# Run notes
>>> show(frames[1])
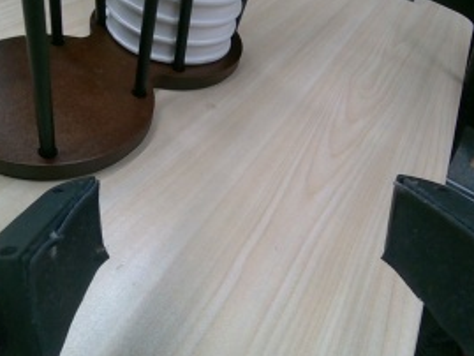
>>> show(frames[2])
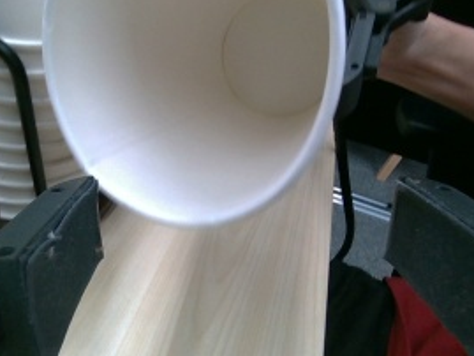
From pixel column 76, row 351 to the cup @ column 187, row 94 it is 0.139 metres.
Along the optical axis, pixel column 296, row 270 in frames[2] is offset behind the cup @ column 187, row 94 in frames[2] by 0.108 metres.
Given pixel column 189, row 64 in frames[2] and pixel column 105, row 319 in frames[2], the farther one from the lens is pixel column 105, row 319 in frames[2].
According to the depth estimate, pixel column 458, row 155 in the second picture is 0.391 metres from the camera.
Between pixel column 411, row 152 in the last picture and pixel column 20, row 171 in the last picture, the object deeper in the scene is pixel column 411, row 152 in the last picture.
